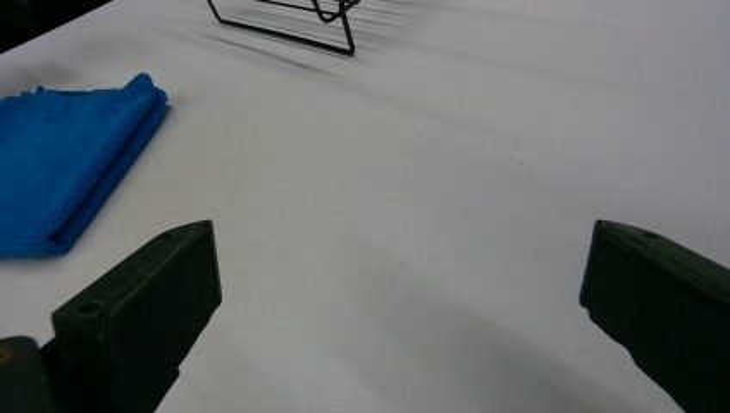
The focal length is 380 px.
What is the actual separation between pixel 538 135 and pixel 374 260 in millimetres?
109

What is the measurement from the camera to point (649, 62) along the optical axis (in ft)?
0.697

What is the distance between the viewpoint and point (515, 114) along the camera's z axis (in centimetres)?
20.8

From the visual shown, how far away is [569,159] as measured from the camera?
180 mm

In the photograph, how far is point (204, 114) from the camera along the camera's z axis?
0.916 ft

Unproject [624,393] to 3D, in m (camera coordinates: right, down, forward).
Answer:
(0.081, 0.059, 0.116)

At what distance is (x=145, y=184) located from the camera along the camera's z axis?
0.782 feet

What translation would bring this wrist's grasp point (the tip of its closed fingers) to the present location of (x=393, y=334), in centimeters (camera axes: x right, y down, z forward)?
(0.2, 4.3, 3.1)

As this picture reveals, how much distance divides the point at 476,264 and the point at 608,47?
0.581 ft

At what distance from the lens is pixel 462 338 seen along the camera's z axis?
137 mm

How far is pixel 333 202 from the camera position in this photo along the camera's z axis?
0.195 metres

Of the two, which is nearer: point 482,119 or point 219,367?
point 219,367

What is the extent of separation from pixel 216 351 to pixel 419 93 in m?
0.184

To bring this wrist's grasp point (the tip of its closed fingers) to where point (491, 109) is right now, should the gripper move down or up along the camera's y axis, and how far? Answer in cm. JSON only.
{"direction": "up", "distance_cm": 6.2}

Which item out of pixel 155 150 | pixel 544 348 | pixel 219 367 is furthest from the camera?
pixel 155 150

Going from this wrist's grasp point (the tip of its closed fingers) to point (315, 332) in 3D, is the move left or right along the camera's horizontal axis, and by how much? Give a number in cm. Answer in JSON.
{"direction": "left", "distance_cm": 2.8}

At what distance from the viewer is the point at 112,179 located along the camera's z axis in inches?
9.45

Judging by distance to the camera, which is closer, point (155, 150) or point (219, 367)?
point (219, 367)

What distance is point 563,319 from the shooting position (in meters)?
0.134

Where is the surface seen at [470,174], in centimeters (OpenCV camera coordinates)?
(5.3, -1.6, 18.7)

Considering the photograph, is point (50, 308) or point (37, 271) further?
point (37, 271)

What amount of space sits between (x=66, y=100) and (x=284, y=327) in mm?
292

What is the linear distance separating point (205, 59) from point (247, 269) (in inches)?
9.77

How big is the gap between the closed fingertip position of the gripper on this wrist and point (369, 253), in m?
0.059

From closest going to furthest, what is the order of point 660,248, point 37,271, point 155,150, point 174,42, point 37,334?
point 660,248 < point 37,334 < point 37,271 < point 155,150 < point 174,42

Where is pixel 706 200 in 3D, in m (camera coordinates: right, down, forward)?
(0.140, -0.002, 0.152)

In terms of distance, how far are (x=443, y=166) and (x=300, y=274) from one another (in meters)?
0.090
